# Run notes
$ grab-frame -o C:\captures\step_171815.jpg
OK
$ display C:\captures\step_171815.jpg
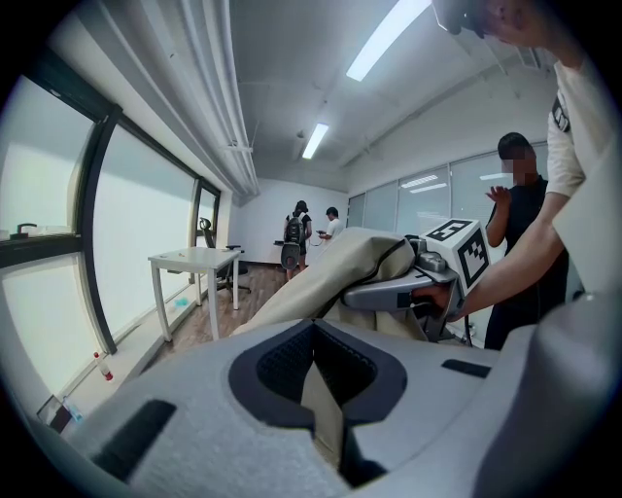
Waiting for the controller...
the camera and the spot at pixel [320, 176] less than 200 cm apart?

no

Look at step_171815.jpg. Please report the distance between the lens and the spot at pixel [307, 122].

around 245 cm

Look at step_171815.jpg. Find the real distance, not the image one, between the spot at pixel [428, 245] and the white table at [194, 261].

around 130 cm

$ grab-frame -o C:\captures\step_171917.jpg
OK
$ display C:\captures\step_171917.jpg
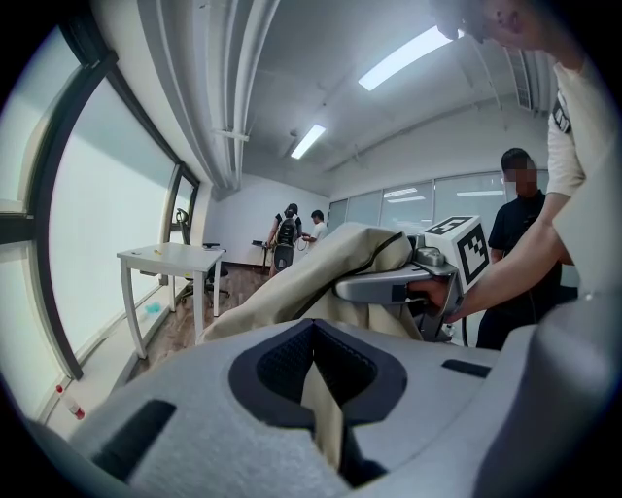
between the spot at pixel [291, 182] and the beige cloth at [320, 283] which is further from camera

the spot at pixel [291, 182]

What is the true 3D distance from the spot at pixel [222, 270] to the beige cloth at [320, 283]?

around 203 cm

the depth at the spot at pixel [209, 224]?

around 327 cm

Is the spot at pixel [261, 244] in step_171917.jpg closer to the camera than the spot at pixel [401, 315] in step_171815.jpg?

no

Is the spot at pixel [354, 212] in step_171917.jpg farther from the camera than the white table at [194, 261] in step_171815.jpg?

yes

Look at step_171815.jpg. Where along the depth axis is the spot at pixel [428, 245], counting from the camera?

around 17 cm

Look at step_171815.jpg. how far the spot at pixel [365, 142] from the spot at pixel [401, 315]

around 394 cm

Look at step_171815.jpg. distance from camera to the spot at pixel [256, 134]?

around 281 cm

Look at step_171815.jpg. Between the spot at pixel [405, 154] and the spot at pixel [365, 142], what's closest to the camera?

the spot at pixel [405, 154]

